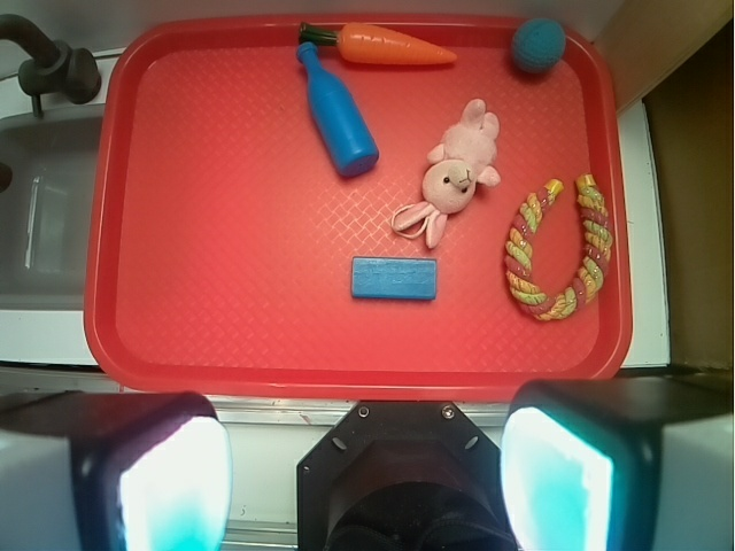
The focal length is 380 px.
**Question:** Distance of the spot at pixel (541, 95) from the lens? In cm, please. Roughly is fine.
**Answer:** 30 centimeters

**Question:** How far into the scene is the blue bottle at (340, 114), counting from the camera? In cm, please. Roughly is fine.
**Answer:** 28 centimeters

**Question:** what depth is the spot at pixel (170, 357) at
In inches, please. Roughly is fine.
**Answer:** 12 inches

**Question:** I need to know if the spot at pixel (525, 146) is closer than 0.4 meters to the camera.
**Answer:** Yes

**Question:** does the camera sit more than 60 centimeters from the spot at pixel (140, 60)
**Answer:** No

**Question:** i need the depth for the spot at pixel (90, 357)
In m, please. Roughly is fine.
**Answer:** 0.30 meters

